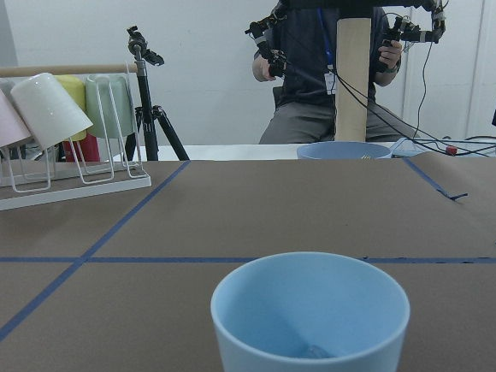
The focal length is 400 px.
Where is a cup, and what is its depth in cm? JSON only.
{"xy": [310, 324], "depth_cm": 19.7}
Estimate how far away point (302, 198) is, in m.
0.527
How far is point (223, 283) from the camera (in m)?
0.169
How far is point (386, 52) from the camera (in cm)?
148.2
